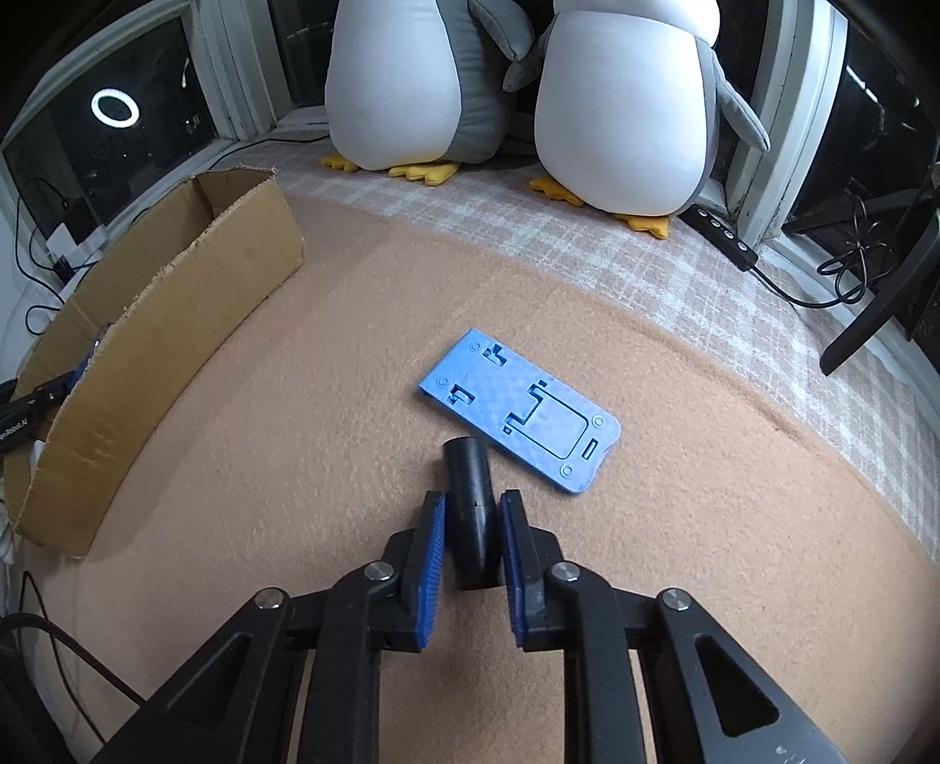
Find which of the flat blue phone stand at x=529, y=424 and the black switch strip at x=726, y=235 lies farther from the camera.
Comparing the black switch strip at x=726, y=235 and the flat blue phone stand at x=529, y=424, the more distant object is the black switch strip.
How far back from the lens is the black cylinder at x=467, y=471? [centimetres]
From the viewpoint of this photo, the black cylinder at x=467, y=471 is 12.1 cm away.
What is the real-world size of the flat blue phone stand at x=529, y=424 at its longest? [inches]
The longest visible dimension of the flat blue phone stand at x=529, y=424 is 3.0 in.
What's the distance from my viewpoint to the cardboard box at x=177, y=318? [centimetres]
The cardboard box at x=177, y=318 sits 13.1 cm from the camera.
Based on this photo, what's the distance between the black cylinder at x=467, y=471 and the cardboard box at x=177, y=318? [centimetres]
The black cylinder at x=467, y=471 and the cardboard box at x=177, y=318 sit about 15.9 cm from each other.
